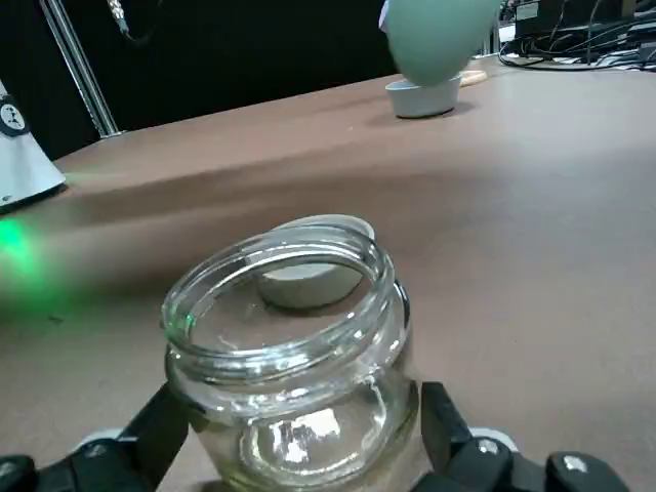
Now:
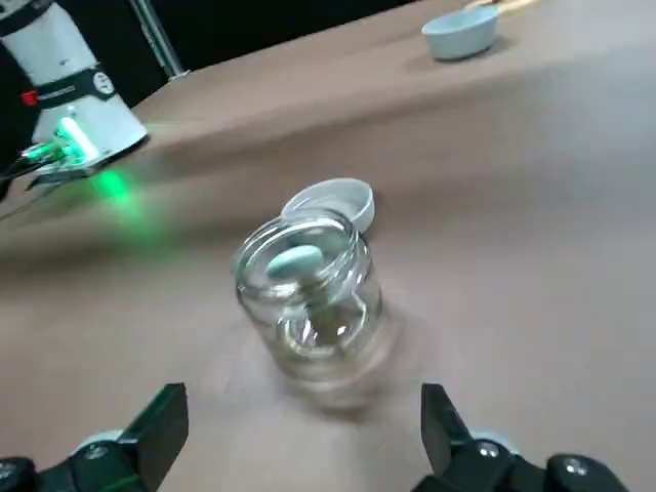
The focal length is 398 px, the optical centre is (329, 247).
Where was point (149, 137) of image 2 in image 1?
[67, 186]
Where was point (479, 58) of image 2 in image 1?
[442, 117]
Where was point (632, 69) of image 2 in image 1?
[611, 122]
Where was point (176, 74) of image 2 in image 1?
[110, 133]
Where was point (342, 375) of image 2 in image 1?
out of view
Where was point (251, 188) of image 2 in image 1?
[197, 232]
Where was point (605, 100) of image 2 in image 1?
[600, 145]
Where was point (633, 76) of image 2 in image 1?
[616, 127]
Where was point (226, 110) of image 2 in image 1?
[165, 160]
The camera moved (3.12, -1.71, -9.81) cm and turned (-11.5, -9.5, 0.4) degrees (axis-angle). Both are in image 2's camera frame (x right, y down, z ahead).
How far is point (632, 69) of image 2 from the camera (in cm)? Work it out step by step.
Same point in image 1: (611, 122)
Lens distortion: small
Corrected for the turn = (611, 122) rotated by (11.5, 9.5, -0.4) degrees = (761, -6)
Parallax in x = 761 - 632 = 129 px
Pixels from centre = 761 - 329 = 432 px
Depth = (focal length × move right - pixels from centre × move ahead) / parallax = (398 × 3.12 - 432 × (-9.81)) / 129 = (1241.76 - (-4237.92)) / 129 = 5479.68 / 129 = 42.5 cm
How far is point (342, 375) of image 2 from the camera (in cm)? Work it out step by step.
Same point in image 1: out of view, so can't triangulate
Depth by eye ≈ 23.4 cm
